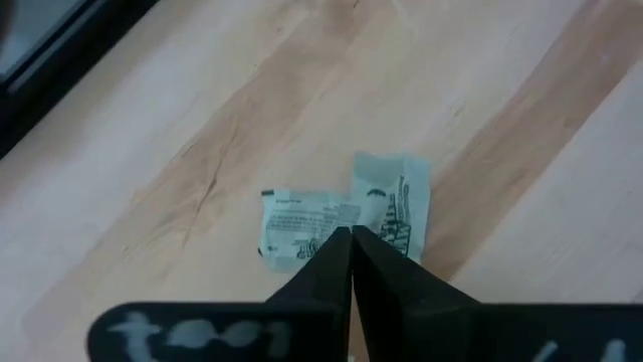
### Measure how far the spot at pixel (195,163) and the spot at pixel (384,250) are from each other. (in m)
approx. 0.111 m

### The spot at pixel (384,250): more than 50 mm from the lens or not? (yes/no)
yes

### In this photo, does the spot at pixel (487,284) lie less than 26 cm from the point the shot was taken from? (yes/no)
yes

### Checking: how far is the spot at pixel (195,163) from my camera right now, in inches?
approx. 6.2 in

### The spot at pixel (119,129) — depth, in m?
approx. 0.176 m

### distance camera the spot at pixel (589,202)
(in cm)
approx. 11.5 cm

